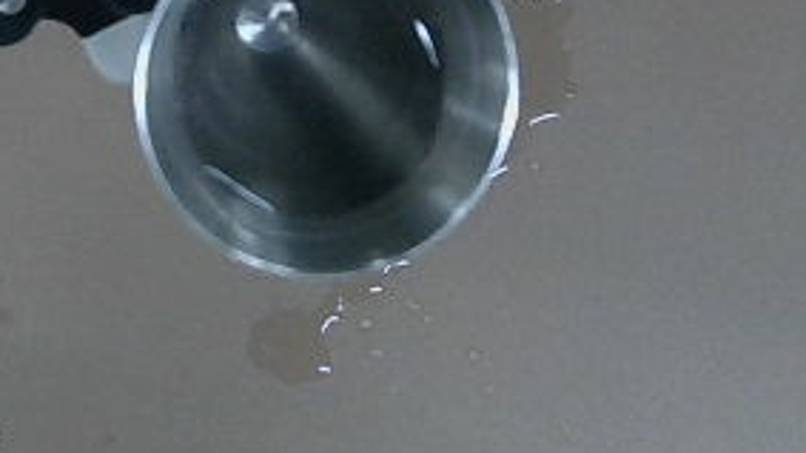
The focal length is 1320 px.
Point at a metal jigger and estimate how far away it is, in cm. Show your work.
Position in the image: (328, 78)
Edges: (135, 89), (516, 89)
Size in the image = 516 − 135 = 381 px
Physical size ≈ 4.9 cm
Distance = focal length × physical size / size in the image = 1320 × 4.9 / 381 = 17.0 cm
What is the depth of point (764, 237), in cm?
37.2
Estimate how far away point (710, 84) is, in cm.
37.3
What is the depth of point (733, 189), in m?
0.372
